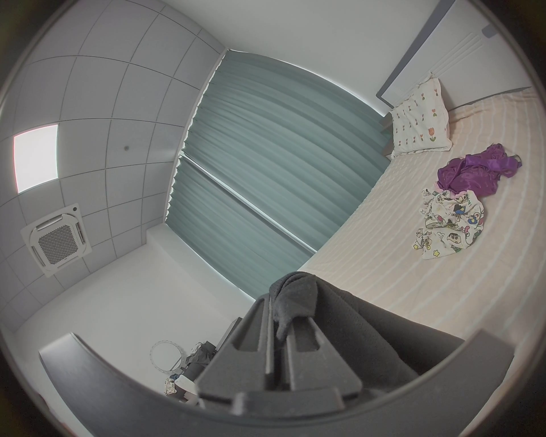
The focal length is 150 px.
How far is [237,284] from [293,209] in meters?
1.80

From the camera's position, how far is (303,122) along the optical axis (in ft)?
4.76

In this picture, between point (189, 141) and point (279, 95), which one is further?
point (189, 141)

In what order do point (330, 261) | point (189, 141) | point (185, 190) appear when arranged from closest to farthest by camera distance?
point (330, 261), point (189, 141), point (185, 190)

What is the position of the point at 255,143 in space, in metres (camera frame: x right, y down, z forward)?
(-0.206, -0.921, 1.689)

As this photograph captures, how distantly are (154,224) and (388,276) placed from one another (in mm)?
3540

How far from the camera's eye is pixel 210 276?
2489 millimetres

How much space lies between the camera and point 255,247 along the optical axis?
2.18 meters

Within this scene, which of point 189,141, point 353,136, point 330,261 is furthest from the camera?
point 189,141

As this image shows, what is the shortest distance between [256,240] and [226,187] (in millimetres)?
865

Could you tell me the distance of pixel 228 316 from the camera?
86.66 inches

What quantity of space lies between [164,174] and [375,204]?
289.1 cm

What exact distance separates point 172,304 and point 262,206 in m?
2.18

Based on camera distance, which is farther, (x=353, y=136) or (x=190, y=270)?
(x=190, y=270)

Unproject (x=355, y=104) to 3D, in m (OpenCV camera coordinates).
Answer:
(0.899, -1.238, 1.212)

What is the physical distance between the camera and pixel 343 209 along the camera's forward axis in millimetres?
1619

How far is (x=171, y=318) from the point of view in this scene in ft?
5.84

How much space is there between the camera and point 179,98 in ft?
4.62

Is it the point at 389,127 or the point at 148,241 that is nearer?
the point at 389,127

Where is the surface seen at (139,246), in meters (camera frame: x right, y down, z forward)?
(-2.756, 0.570, 2.382)

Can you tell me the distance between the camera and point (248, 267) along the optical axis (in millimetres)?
2352

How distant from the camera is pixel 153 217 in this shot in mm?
2412

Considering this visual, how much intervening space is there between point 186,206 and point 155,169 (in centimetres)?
81.7
